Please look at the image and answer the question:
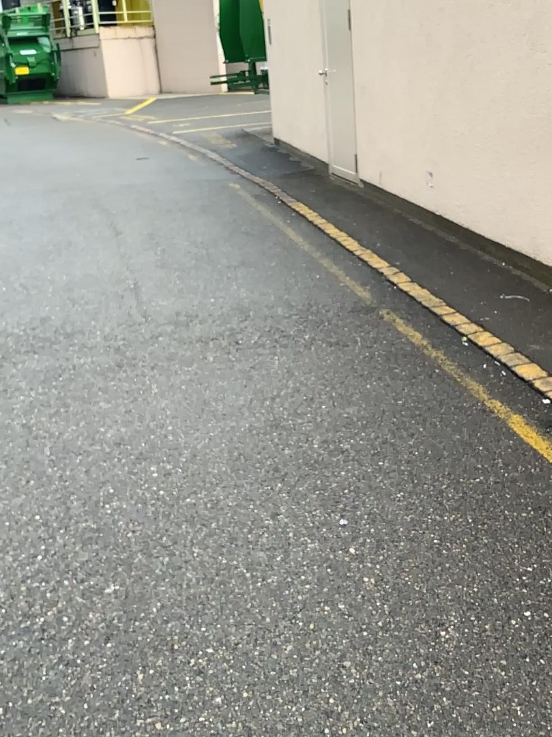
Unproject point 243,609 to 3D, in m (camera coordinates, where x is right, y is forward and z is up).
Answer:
(-0.09, 2.65, -0.69)

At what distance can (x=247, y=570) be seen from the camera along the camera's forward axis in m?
2.84

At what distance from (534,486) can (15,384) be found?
2490mm

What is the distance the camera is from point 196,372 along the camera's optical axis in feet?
14.5

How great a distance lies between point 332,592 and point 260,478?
2.52ft

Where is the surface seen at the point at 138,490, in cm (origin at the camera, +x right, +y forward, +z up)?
(-50, 335, -44)

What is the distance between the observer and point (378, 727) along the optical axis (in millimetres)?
2181

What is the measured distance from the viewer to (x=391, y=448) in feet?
11.8

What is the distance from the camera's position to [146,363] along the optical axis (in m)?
4.58

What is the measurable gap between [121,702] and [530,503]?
1559mm

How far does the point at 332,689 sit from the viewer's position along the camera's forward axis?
7.59ft

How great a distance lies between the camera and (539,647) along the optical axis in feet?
7.96

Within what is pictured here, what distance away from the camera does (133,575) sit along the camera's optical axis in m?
2.84

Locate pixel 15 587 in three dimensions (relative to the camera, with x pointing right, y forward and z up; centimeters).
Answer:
(-79, 281, -66)

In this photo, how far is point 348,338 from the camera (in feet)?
15.6
